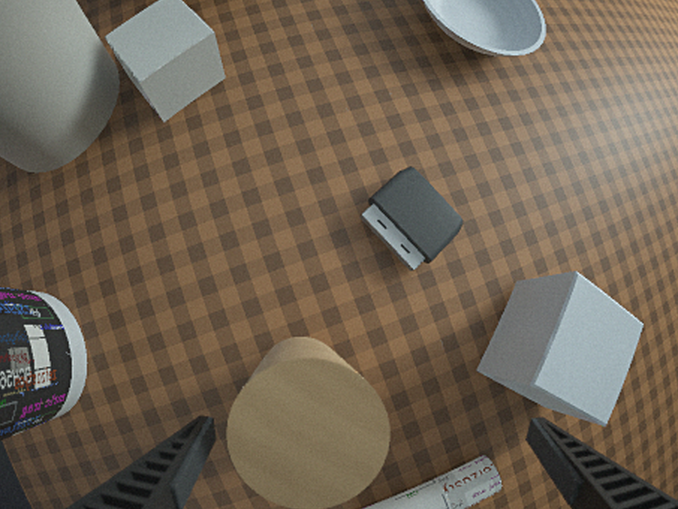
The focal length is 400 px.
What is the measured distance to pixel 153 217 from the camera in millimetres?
176

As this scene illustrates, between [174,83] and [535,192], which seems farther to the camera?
[535,192]

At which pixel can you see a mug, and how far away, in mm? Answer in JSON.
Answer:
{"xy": [0, 56], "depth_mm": 93}

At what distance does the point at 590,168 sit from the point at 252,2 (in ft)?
0.753

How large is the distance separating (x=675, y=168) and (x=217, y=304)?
33.1 centimetres

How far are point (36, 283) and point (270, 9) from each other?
0.199 metres

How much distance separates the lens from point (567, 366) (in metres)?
0.135

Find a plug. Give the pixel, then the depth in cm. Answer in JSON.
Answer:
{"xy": [412, 219], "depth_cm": 17.8}

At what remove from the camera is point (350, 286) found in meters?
0.181

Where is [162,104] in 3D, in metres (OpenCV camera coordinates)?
(-0.085, -0.073, 0.169)

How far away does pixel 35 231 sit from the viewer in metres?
0.167

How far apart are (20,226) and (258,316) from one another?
14.3cm

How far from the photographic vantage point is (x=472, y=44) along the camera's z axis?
0.187m

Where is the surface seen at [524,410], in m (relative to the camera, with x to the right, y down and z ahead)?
(0.098, 0.082, 0.182)

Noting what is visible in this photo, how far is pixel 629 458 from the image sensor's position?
18.5 centimetres

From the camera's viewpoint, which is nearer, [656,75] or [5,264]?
[5,264]

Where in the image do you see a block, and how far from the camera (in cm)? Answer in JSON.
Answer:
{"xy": [563, 346], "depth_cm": 13.6}

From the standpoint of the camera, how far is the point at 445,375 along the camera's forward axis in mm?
180

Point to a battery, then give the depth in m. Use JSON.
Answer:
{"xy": [427, 503], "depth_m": 0.151}

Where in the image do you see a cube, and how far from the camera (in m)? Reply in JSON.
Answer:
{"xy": [168, 54], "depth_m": 0.147}

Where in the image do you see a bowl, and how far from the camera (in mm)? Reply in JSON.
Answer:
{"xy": [481, 6], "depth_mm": 215}

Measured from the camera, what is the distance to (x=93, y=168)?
17.5 cm
